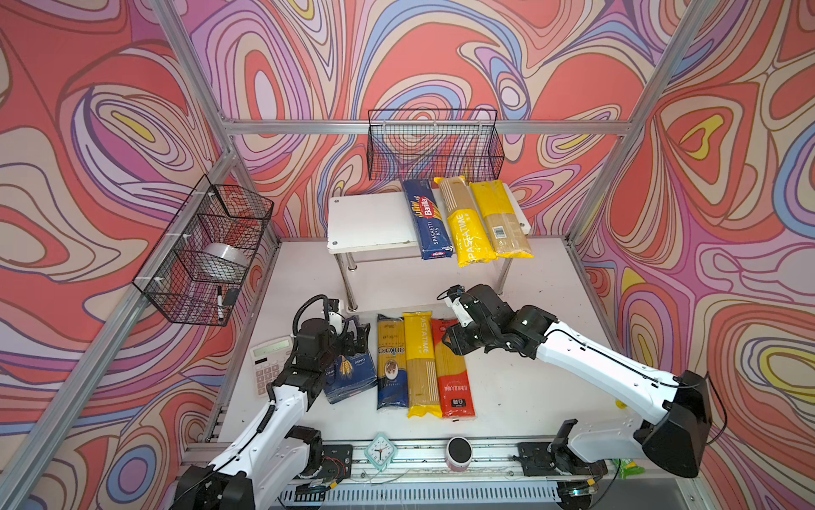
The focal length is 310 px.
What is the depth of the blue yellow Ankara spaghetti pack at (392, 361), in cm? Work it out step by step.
Actual size ≈ 26.5 cm
Edge pixels: (392, 316), (392, 406)
Apparent size = 406 - 316 = 90 px
Distance from the camera = focal length * actual size / apparent size = 310 * 26.5 / 90 = 91.3 cm
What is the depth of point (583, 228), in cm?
122.1
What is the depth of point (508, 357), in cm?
92.7
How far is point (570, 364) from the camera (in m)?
0.499
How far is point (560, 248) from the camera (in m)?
1.227
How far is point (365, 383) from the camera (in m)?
0.822
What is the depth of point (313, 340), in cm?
62.5
